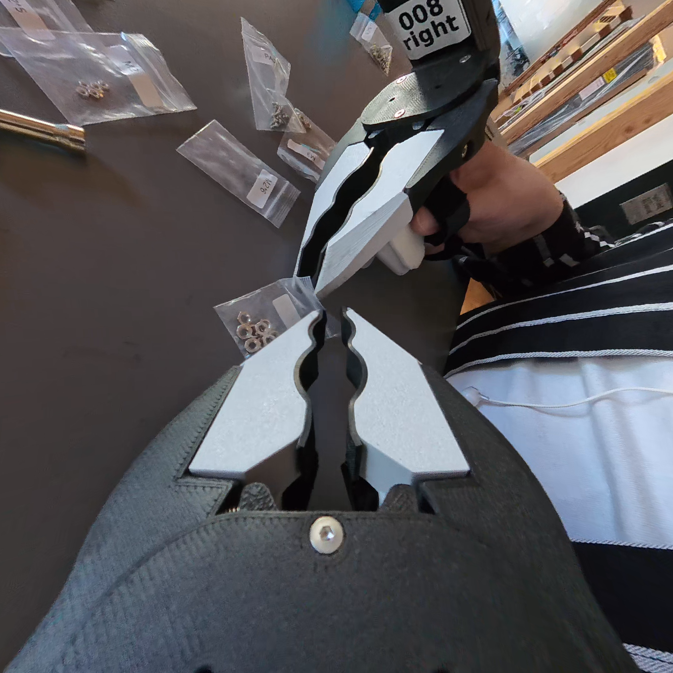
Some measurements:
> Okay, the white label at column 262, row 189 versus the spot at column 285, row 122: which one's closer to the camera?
the white label at column 262, row 189
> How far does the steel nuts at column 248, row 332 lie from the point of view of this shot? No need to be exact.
140mm
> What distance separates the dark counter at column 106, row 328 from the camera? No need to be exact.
106mm
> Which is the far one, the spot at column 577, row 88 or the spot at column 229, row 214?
the spot at column 577, row 88
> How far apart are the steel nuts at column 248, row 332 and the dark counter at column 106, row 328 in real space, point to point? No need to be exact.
54mm
